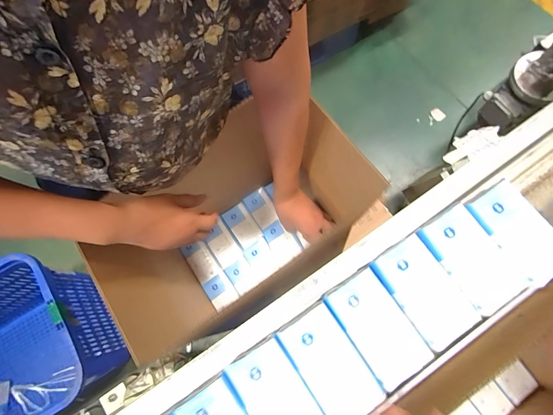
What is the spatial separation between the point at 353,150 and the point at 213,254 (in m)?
0.431

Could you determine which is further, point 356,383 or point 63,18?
point 356,383

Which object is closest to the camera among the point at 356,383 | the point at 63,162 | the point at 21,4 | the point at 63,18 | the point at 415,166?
the point at 21,4

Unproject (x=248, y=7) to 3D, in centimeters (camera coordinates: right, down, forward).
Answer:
(-2.2, -16.3, 25.6)

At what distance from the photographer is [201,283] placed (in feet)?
2.350

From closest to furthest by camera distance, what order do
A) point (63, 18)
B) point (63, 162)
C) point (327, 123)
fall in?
point (63, 18)
point (63, 162)
point (327, 123)

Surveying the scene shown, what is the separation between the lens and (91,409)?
48.83 inches

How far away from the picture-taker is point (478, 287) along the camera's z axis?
1.102 ft

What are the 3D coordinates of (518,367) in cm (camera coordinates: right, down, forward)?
(49.5, 32.8, 58.3)

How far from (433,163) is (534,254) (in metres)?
1.141

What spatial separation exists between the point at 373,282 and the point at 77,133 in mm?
321

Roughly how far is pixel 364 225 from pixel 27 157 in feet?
2.403

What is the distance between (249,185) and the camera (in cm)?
75.1

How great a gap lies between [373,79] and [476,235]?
1.409m

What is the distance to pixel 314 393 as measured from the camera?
321mm

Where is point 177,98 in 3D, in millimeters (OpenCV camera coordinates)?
(-82, -91, 263)

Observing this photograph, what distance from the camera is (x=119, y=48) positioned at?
0.718ft

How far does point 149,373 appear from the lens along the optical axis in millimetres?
1033

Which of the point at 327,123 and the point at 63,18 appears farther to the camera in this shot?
the point at 327,123

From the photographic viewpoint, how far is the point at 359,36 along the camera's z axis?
5.218 feet

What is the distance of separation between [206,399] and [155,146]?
0.880ft

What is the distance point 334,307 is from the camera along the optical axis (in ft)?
1.116

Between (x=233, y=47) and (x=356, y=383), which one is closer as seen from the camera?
(x=233, y=47)
